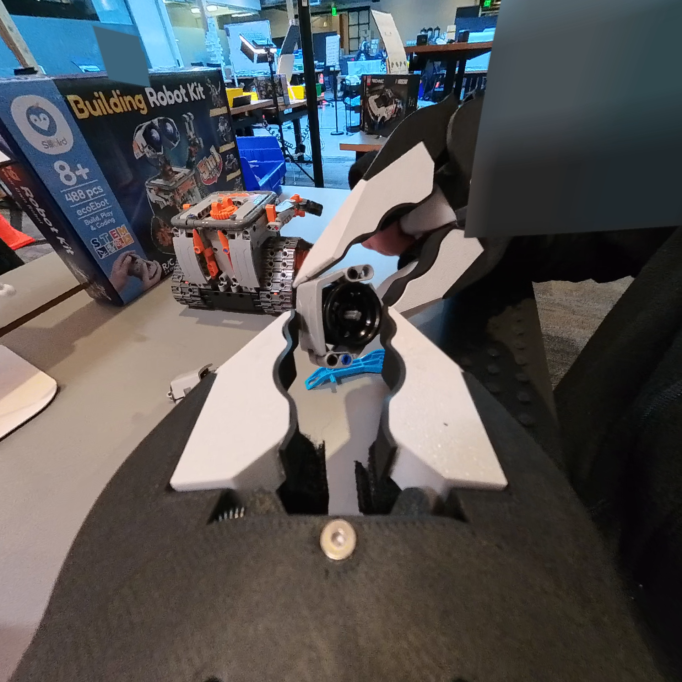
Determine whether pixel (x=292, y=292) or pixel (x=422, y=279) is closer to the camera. Pixel (x=422, y=279)
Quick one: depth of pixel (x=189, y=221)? 286 millimetres
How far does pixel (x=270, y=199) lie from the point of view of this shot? 325 millimetres
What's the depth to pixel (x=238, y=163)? 515 millimetres
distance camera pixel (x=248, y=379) 89 millimetres
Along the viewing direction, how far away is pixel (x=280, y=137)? 3033 millimetres
